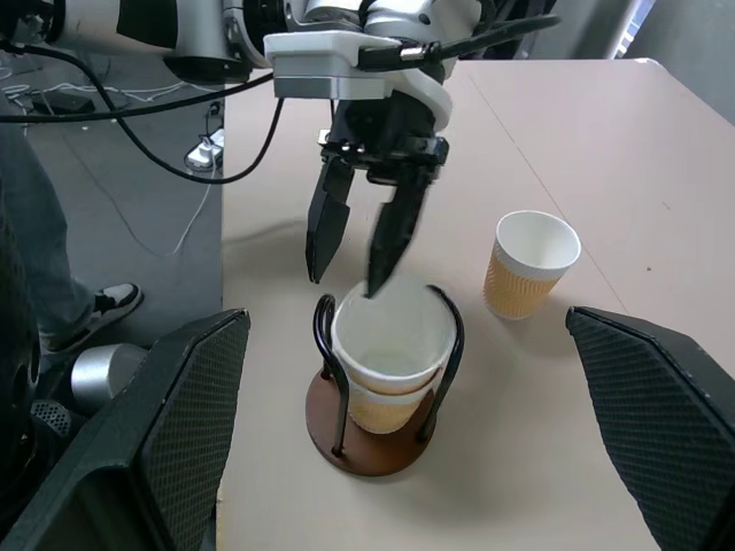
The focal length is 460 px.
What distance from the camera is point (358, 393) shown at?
0.926 ft

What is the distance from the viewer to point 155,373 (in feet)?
0.23

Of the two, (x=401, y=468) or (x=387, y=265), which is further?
(x=401, y=468)

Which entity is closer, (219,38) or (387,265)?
(387,265)

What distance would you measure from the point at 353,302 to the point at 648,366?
0.22m

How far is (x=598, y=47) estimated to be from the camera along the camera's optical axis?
106.8 cm

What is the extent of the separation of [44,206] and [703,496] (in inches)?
41.53

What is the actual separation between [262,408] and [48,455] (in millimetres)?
185

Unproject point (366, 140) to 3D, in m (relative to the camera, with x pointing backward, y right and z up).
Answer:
(-0.249, 0.002, 0.075)

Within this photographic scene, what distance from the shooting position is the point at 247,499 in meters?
0.32

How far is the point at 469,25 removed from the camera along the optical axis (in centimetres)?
27.1

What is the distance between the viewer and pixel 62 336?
3.795 feet

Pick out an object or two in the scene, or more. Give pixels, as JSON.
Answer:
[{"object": "wire cup holder", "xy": [364, 460]}]

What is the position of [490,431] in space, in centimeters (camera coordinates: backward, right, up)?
(-35.8, 10.0, -12.0)

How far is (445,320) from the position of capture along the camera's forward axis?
0.911ft

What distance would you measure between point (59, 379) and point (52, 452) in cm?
10.7

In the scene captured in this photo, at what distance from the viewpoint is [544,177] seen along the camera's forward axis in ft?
1.90

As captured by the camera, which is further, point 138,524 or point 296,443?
point 296,443
